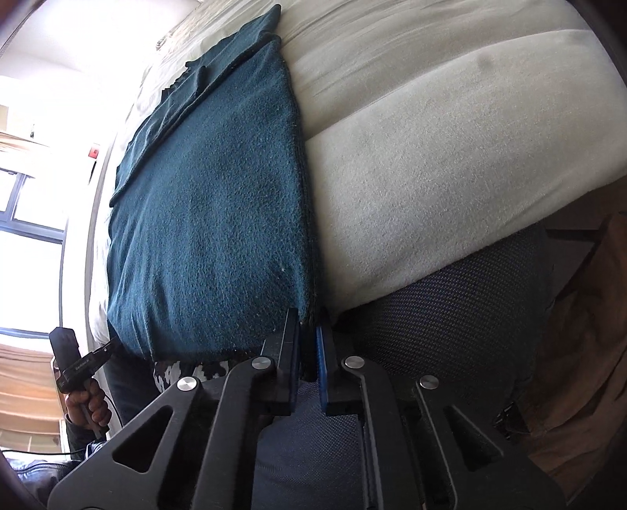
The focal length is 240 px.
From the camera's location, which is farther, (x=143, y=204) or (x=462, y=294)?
(x=143, y=204)

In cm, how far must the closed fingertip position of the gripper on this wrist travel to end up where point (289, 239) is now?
4.5

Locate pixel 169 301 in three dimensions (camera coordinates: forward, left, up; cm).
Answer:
(22.0, 14.5, -5.1)

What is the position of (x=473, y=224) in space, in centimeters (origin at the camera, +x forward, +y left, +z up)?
(8.6, -7.1, 1.2)

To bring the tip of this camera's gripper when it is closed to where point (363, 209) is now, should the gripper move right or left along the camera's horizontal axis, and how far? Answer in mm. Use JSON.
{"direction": "right", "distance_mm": 26}

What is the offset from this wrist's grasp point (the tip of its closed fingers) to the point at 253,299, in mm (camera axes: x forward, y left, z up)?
(19, 35, 7)

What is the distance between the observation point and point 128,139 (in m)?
0.490

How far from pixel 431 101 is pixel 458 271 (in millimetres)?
94

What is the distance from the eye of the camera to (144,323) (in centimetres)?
24.7

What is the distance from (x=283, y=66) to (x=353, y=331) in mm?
252

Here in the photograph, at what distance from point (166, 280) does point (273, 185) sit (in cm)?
16.5

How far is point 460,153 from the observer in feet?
0.294

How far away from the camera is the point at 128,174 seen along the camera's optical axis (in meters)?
0.384

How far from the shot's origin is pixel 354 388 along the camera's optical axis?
69mm

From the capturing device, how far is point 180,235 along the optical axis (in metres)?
0.227

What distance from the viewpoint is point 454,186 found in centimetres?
9.0

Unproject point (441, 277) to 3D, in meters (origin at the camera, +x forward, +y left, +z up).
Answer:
(0.096, -0.060, -0.012)

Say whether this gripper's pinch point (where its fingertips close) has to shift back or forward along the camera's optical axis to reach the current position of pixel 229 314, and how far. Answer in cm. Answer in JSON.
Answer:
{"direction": "forward", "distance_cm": 3.4}

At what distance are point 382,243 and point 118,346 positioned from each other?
46.0cm

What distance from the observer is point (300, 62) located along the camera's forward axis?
190mm

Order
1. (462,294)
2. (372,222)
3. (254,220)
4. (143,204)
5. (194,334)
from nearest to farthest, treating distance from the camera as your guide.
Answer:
(462,294), (372,222), (254,220), (194,334), (143,204)

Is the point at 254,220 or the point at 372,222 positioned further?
the point at 254,220

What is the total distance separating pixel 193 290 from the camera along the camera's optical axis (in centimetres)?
19.1

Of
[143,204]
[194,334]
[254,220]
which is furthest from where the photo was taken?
[143,204]

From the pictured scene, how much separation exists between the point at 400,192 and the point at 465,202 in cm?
3.2

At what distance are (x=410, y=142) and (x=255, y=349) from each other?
6.45 inches

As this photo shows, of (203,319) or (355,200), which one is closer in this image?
(355,200)
